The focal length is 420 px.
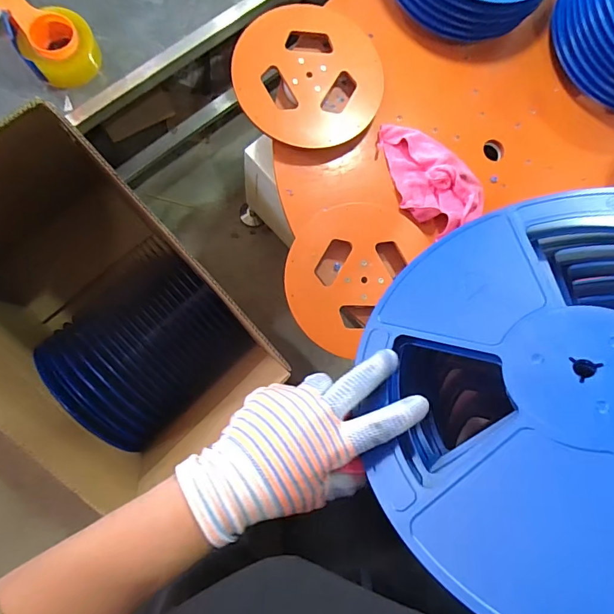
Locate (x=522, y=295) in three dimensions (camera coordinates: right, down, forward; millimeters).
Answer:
(169, -10, 328)

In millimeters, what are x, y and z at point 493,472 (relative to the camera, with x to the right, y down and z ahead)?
(121, 107, 271)

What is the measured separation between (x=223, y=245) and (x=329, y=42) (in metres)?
0.631

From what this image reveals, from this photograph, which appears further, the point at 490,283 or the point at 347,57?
the point at 347,57

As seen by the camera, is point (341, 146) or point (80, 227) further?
point (80, 227)

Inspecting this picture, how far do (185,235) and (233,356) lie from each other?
46.6 cm

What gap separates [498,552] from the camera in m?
0.250

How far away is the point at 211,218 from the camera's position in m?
1.250

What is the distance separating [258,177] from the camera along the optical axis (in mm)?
927

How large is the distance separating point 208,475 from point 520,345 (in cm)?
24.2

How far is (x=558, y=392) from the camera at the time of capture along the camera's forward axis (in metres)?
0.280

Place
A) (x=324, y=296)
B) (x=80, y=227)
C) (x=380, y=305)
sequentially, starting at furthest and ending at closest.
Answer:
1. (x=80, y=227)
2. (x=324, y=296)
3. (x=380, y=305)

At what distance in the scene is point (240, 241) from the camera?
1261 mm

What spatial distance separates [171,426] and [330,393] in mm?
747

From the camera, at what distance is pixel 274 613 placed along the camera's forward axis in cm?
20.3

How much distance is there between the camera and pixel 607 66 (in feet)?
2.574

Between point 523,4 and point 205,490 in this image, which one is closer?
point 205,490

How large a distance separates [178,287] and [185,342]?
4.65 inches

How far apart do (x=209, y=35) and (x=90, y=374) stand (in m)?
0.782

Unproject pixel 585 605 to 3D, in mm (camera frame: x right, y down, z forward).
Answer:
(147, 157, 223)

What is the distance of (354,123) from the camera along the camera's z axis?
776 millimetres

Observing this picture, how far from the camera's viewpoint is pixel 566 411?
0.271m

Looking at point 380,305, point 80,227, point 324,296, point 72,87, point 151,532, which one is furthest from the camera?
point 80,227
